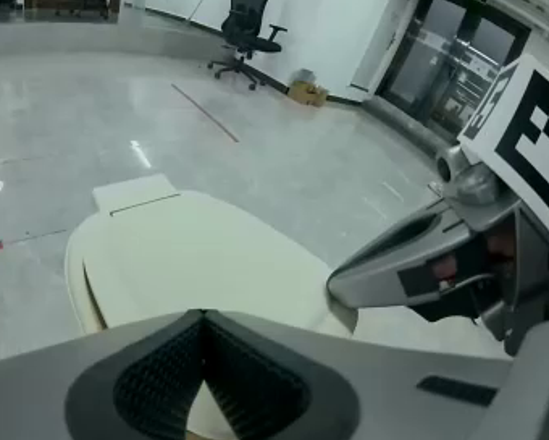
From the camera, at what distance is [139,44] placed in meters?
1.87

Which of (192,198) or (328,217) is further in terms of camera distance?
(328,217)

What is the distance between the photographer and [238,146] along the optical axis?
1260 mm

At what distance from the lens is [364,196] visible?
1492 millimetres

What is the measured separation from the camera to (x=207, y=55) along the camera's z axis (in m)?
2.52

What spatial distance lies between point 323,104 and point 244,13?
1525mm

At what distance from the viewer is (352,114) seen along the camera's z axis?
131.11 inches

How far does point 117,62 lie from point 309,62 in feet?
6.62

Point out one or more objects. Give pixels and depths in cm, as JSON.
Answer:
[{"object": "black office chair", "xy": [246, 26], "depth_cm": 208.9}]

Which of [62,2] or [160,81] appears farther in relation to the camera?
[62,2]

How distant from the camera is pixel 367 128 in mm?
3002

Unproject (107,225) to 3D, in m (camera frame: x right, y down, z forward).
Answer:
(-0.164, 0.009, 0.204)

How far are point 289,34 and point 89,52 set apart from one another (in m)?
2.10

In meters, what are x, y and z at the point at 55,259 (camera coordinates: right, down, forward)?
(-0.547, 0.119, 0.456)

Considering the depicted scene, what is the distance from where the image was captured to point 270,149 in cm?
139.6

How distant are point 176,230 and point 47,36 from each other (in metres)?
2.63

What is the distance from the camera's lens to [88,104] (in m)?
0.96

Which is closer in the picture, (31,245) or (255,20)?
(31,245)
